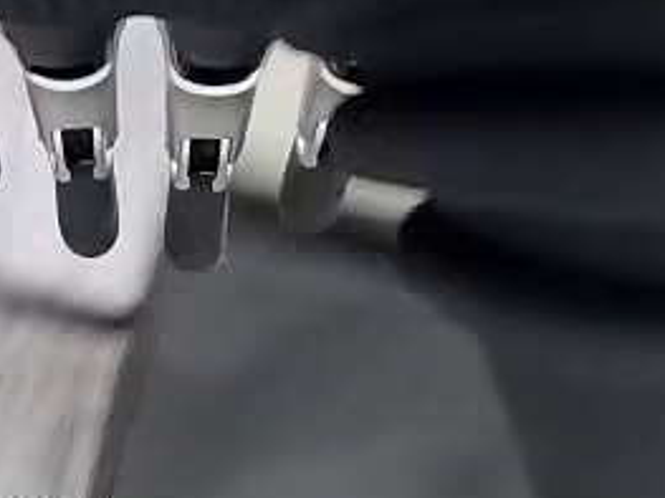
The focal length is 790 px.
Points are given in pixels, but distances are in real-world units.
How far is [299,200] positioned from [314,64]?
0.036 m

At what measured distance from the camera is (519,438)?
0.390 feet

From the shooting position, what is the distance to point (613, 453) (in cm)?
10.5

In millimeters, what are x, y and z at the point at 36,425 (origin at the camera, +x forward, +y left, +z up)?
(957, 377, -226)

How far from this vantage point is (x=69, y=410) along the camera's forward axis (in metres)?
0.989

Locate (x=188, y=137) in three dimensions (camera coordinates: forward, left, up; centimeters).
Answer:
(14.8, 2.7, 2.1)

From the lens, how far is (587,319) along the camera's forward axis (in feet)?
0.285

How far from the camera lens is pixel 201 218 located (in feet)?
0.538

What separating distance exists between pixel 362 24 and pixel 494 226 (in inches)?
0.97

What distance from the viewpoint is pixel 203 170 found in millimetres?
155

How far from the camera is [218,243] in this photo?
17.1cm

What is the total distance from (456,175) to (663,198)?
0.068ft

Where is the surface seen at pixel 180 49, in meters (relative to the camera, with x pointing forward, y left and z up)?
(0.128, 0.024, 0.032)

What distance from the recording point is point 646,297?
82mm

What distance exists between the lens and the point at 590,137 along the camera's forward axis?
6.8cm

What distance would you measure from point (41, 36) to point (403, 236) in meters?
0.061
